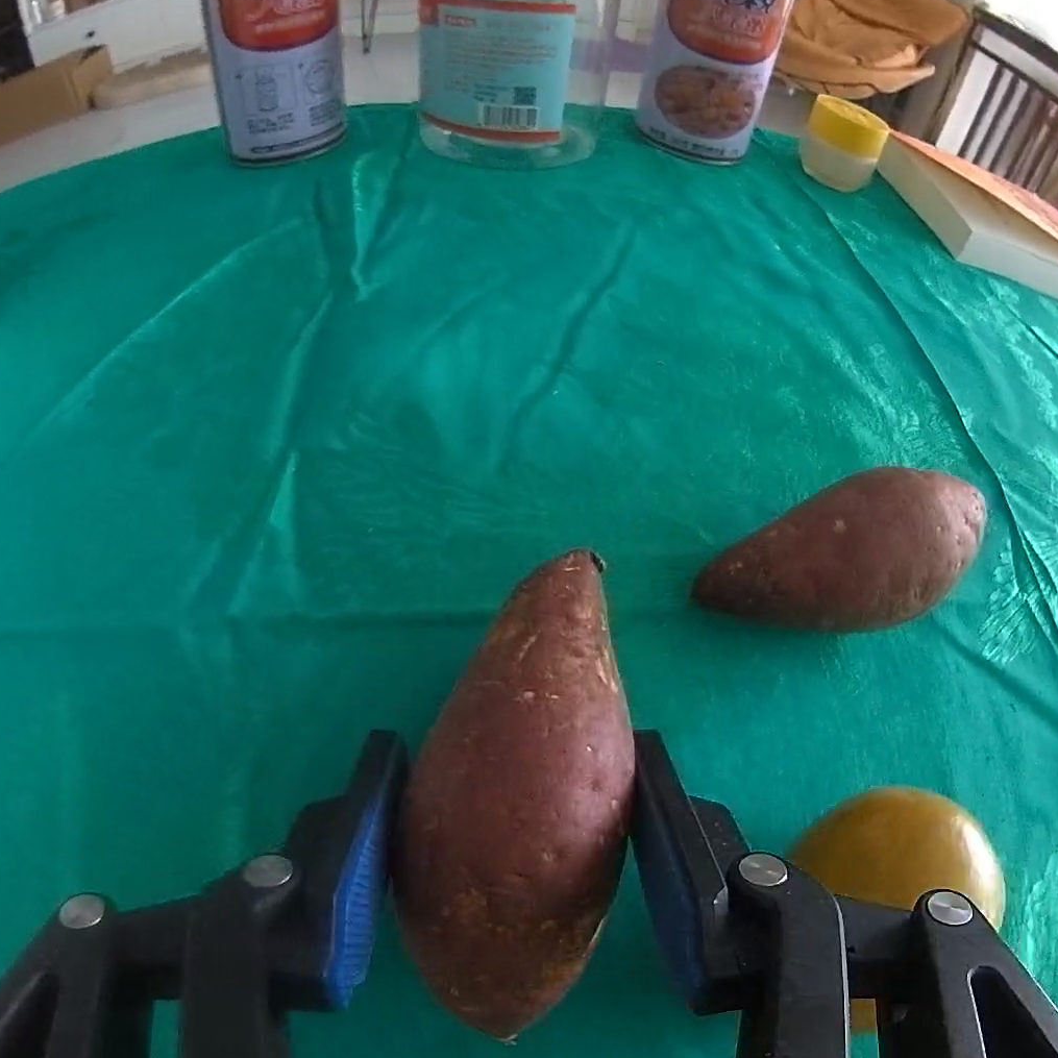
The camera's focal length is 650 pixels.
**Question:** what depth is the yellow cup at
**Answer:** 255 mm

**Question:** what depth is the reddish-brown sweet potato at
**Answer:** 92 mm

**Question:** what depth is the book at
**Answer:** 255 mm

**Question:** what depth is the yellow-green fruit at
**Answer:** 89 mm

